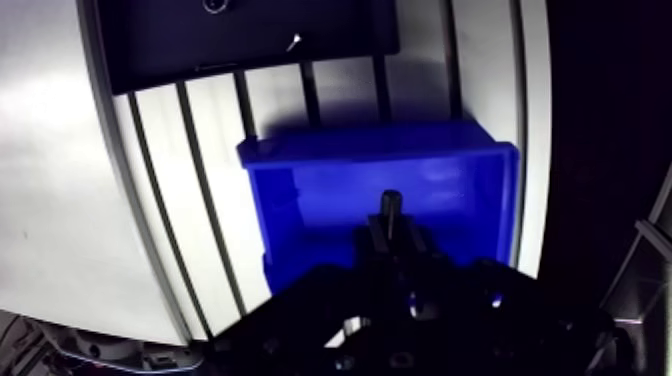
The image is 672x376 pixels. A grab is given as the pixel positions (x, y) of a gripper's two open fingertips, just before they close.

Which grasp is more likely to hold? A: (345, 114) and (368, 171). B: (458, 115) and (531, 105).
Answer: A

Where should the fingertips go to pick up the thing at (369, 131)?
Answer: [[366, 121], [370, 165]]

